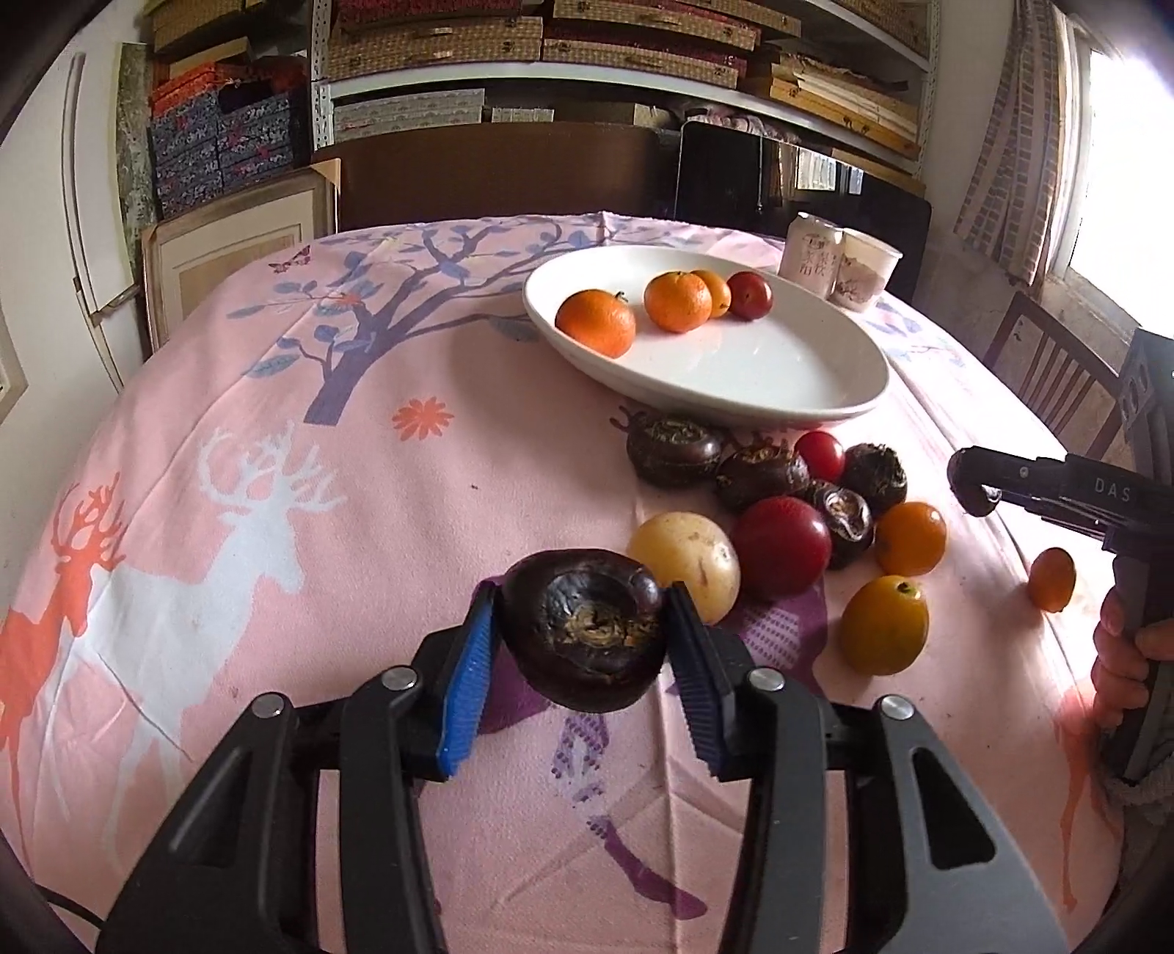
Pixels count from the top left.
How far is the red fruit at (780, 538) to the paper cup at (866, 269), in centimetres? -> 41.1 centimetres.
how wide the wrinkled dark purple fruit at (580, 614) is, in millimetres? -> 39 millimetres.
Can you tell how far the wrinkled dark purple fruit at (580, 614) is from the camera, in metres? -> 0.107 metres.
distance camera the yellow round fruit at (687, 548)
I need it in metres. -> 0.140 metres.
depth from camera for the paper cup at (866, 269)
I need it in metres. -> 0.374 metres.
